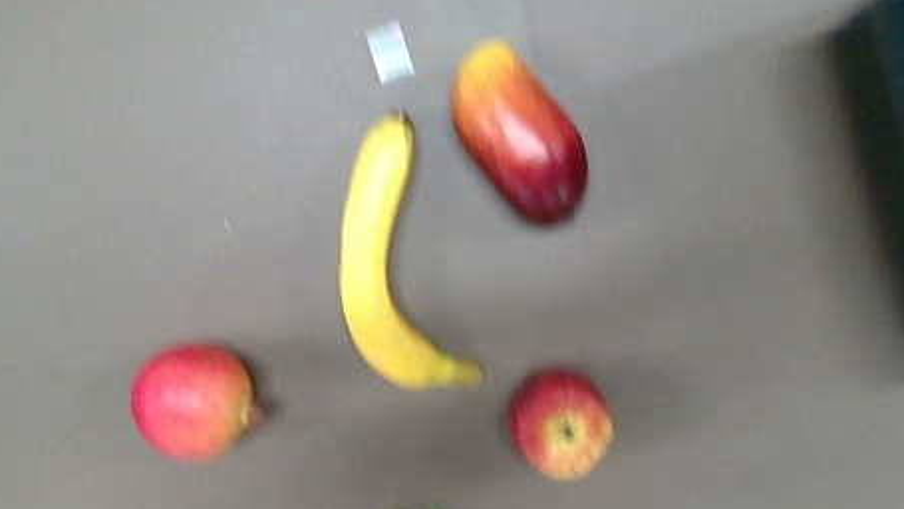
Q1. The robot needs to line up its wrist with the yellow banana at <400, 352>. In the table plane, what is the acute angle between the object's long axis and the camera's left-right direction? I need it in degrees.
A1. 74

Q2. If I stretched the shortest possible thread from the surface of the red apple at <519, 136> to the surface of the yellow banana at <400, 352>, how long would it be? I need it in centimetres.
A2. 3

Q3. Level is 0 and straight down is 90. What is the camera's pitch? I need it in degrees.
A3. 82

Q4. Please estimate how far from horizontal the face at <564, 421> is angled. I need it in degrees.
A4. 19

